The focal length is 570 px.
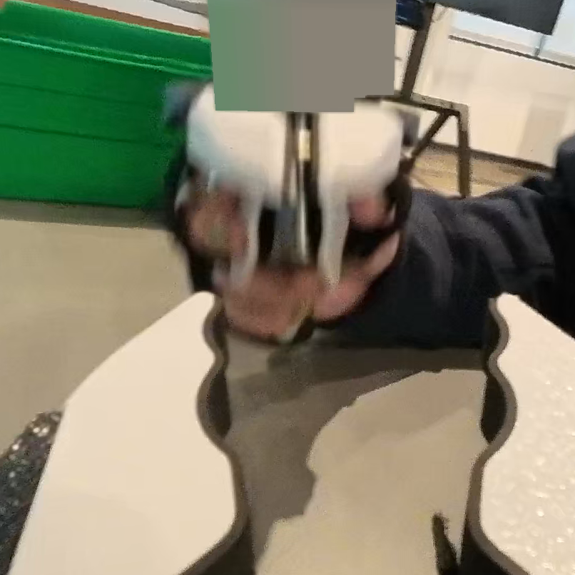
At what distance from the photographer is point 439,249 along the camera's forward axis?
1.057ft

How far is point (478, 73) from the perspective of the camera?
13.361 ft

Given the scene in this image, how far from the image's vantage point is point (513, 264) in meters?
0.35

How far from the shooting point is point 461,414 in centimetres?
28.3

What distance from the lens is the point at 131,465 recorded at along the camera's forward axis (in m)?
0.08

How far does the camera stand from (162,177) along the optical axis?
44.0 centimetres

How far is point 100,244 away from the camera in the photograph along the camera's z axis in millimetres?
393

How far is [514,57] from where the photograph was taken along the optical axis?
13.302 ft

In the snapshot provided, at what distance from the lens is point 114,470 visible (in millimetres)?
82
